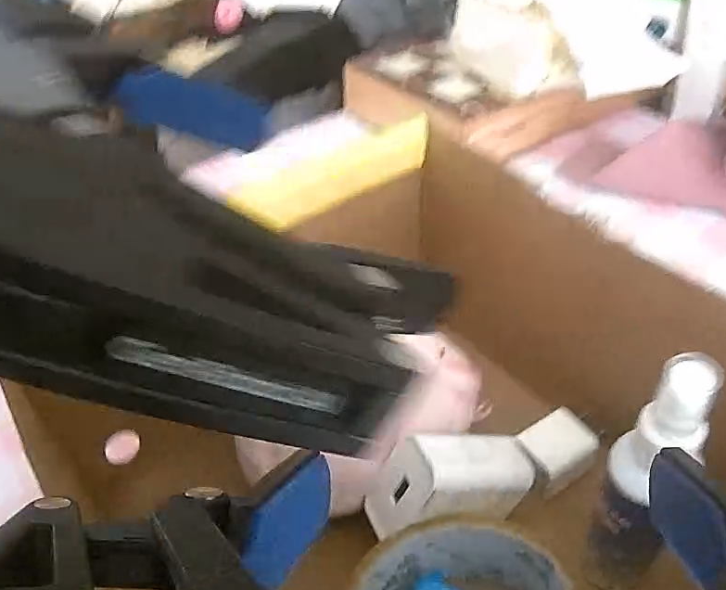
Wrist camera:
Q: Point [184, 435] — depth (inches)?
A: 12.5 in
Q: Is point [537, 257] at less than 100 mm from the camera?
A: no
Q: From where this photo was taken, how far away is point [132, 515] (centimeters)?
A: 29.1 cm
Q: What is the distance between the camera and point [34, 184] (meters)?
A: 0.091 m
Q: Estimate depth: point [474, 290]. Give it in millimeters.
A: 329 mm
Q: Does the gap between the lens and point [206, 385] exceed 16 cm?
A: no
